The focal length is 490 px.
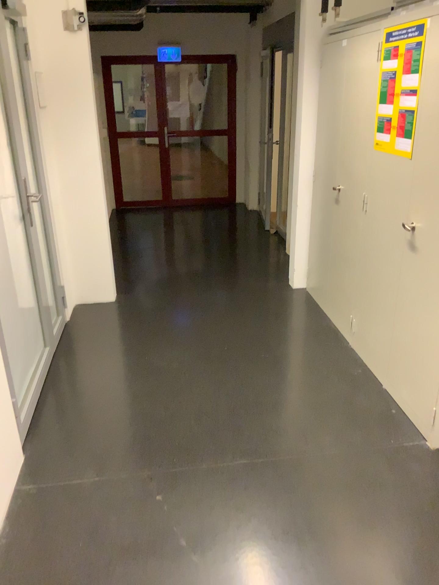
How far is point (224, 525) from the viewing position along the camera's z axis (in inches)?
74.9

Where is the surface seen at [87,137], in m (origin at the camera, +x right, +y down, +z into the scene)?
(-0.95, -1.08, 3.52)

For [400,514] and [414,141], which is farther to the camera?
[414,141]

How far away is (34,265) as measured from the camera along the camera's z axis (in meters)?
2.97

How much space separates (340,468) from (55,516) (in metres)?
1.23

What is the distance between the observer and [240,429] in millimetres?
2447

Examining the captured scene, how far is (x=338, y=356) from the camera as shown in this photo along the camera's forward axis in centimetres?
307

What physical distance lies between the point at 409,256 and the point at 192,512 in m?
1.51

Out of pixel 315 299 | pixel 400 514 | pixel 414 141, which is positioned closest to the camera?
pixel 400 514

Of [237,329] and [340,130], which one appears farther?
[237,329]

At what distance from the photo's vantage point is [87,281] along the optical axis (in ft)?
12.7

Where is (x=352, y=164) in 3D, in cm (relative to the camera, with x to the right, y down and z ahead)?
(82, -75, 299)

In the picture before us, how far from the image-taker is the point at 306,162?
3.64 m

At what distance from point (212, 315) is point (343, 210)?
1.22 m

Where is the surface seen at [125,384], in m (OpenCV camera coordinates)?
(-0.54, 0.57, 2.85)

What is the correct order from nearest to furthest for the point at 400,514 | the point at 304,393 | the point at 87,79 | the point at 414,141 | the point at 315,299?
the point at 400,514
the point at 414,141
the point at 304,393
the point at 87,79
the point at 315,299

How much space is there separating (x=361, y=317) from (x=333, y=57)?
1.70m

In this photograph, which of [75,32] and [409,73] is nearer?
[409,73]

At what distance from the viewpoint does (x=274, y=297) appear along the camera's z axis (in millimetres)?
3961

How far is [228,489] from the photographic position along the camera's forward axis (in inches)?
81.8

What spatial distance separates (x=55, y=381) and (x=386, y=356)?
6.24 ft

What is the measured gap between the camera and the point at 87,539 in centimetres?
186

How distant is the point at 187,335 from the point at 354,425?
1348 mm
